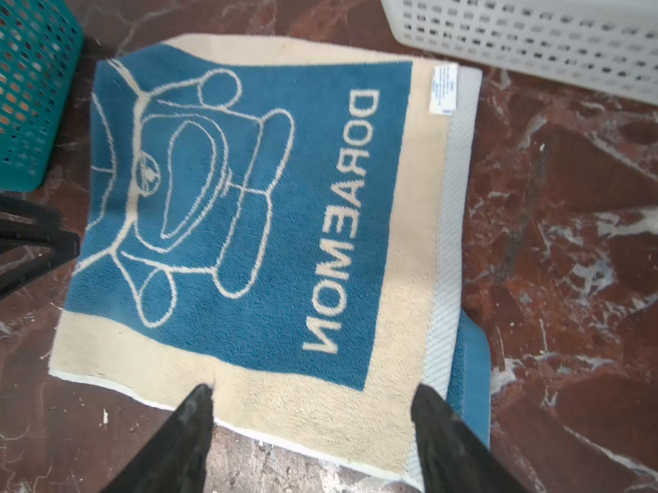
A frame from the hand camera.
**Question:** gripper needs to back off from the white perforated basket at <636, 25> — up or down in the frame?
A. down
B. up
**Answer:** A

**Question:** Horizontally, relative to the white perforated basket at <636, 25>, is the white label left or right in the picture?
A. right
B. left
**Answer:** B

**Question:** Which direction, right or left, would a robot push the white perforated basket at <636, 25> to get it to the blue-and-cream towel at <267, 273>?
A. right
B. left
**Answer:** B

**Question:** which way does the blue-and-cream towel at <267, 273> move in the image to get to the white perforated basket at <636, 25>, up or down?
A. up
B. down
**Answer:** A

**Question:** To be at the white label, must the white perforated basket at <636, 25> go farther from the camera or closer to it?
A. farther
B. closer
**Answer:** A

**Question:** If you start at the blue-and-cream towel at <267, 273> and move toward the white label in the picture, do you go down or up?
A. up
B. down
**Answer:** A

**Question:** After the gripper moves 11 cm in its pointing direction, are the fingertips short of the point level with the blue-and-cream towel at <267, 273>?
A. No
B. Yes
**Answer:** B

